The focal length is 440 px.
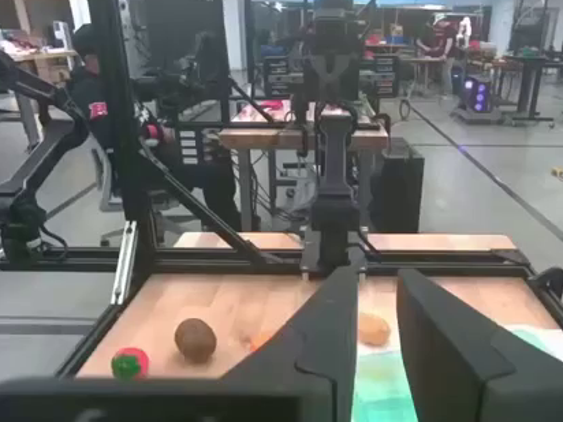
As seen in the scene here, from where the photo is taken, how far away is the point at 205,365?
627 mm

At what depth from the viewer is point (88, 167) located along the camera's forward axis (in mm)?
4177

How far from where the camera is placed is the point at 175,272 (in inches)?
34.23

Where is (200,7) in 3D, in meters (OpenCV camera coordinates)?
(-0.412, -1.058, 2.378)

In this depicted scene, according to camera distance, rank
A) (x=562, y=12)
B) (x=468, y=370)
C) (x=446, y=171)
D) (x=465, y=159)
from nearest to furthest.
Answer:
(x=468, y=370), (x=446, y=171), (x=465, y=159), (x=562, y=12)

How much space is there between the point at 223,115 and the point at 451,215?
1748 millimetres

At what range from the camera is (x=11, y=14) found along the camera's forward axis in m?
5.164

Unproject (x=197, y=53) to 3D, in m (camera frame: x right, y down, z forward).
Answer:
(-0.388, -0.744, 2.169)

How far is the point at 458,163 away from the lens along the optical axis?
13.503 ft

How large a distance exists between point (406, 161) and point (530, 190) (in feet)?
5.346

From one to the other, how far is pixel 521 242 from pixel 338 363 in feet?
9.588

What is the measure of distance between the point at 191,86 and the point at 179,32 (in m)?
0.356

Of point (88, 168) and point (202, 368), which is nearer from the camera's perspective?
point (202, 368)

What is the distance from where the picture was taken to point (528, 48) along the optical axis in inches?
190.15

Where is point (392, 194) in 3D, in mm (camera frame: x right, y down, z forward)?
(659, -97, 2544)

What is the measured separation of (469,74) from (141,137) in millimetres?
5299

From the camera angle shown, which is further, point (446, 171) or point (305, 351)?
point (446, 171)

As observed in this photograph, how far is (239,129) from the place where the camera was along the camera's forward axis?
2.055 meters

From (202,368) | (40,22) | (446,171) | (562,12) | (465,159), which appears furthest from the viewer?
(40,22)

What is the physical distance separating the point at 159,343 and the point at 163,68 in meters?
1.622

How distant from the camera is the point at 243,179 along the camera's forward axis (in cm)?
215.4

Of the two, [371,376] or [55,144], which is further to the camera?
[55,144]

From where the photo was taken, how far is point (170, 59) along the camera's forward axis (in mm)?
2188
